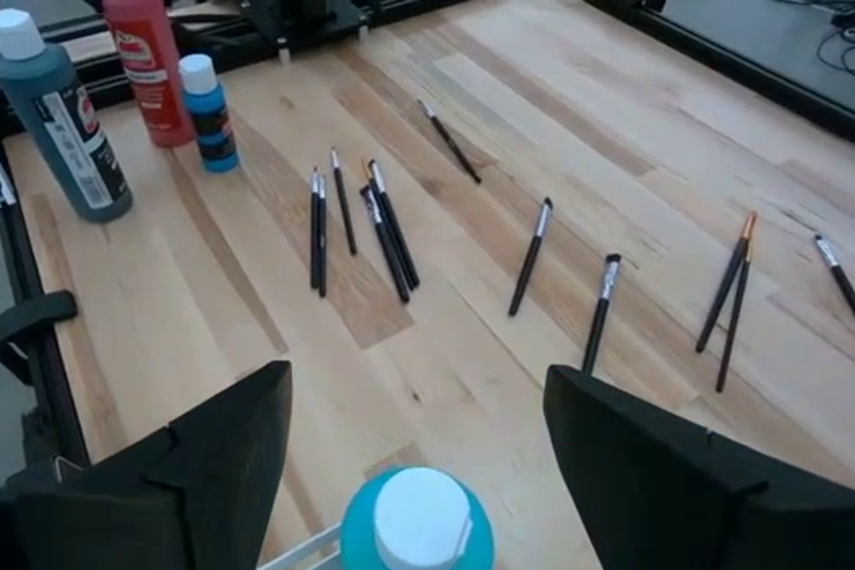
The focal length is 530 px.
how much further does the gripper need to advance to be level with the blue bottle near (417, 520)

The blue bottle near (417, 520) is 0.018 meters ahead.

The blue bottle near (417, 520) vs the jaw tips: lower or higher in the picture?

In the picture, the blue bottle near (417, 520) appears lower than the jaw tips.

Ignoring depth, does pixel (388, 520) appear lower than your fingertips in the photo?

Yes.

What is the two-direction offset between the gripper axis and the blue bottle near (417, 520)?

Shift 0.002 meters to the right and 0.053 meters down.

